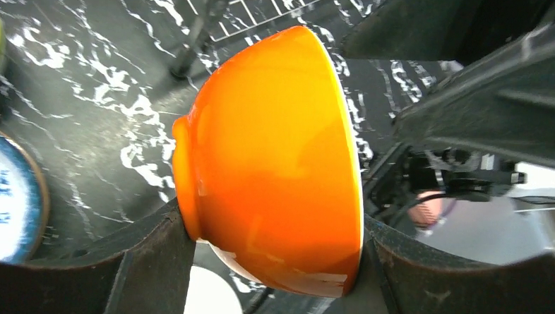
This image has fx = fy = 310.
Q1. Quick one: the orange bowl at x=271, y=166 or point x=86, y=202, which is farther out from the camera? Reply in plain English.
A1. Point x=86, y=202 lies farther out.

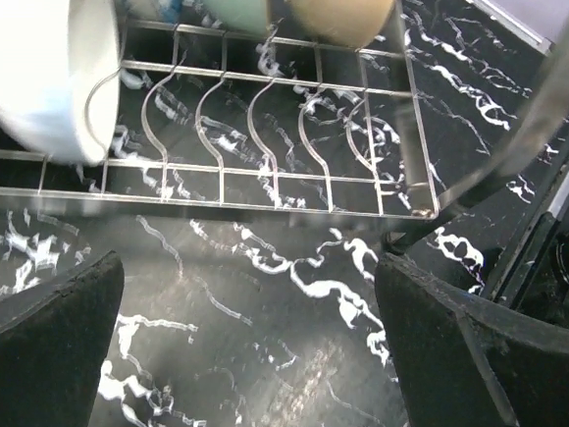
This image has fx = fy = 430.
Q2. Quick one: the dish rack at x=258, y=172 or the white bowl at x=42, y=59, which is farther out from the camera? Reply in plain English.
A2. The dish rack lies farther out.

